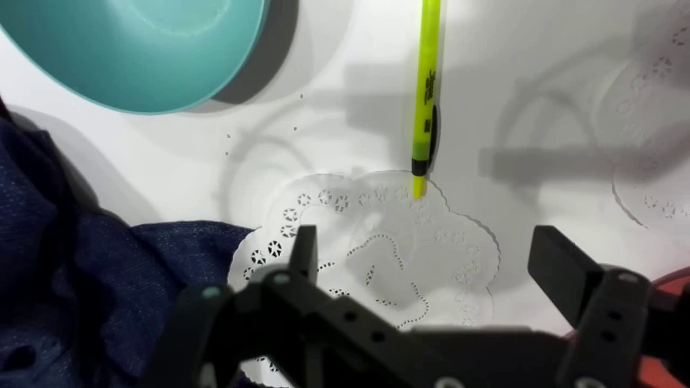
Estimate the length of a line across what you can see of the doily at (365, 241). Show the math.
True size ≈ 21.1 cm
Edge pixels: (264, 217), (496, 273)
Size in the image = sqrt((496 - 264)^2 + (273 - 217)^2) = 239 px
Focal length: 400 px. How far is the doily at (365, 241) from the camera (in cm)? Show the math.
Distance = focal length * true size / size in the image = 400 * 21.1 / 239 = 35.3 cm
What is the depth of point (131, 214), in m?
0.358
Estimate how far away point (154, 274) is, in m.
0.361
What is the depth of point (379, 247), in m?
0.350
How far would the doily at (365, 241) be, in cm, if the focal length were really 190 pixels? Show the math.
Distance = focal length * true size / size in the image = 190 * 21.1 / 239 = 16.8 cm
